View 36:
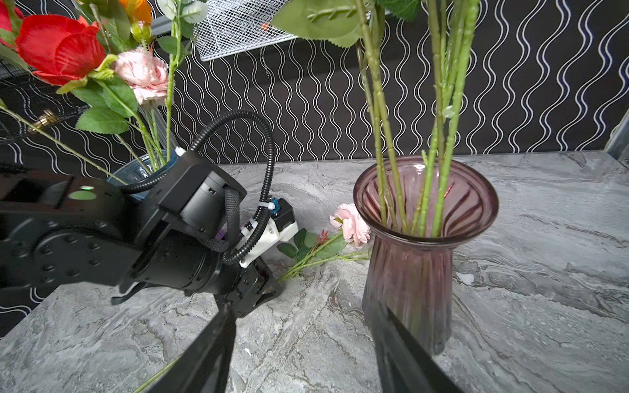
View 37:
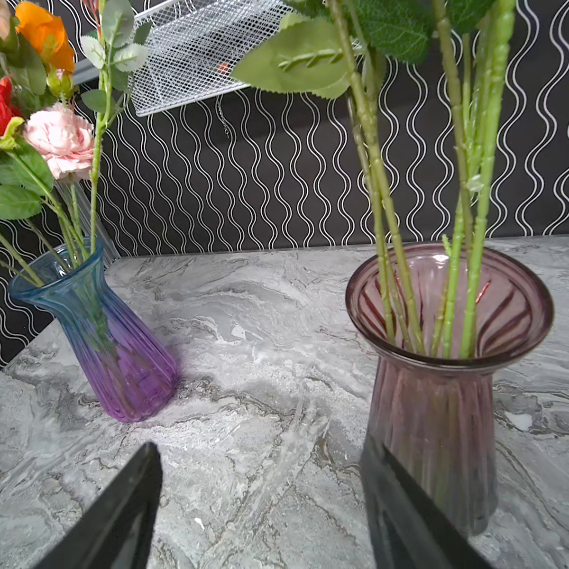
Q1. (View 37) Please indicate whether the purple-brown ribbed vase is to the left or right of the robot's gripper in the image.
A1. left

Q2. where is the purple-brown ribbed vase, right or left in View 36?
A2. right

